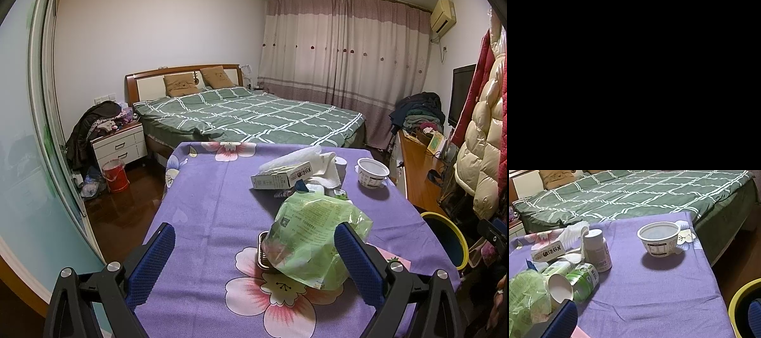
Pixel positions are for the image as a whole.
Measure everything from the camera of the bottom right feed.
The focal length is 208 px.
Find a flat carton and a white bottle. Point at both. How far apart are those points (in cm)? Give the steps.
Flat carton: at (548, 254), depth ≈ 38.2 cm
White bottle: at (597, 251), depth ≈ 40.7 cm
Offset across the image ≈ 10.3 cm
Depth offset = 40.7 - 38.2 = 2.5 cm
Total distance = √(offset across the image² + depth offset²) = √(10.3² + 2.5²) = 10.6 cm
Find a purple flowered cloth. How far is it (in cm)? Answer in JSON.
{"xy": [664, 293], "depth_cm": 35.1}
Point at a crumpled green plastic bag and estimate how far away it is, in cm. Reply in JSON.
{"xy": [521, 300], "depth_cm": 23.4}
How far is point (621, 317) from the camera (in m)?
0.312
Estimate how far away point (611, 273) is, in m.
0.422
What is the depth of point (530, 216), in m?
1.698
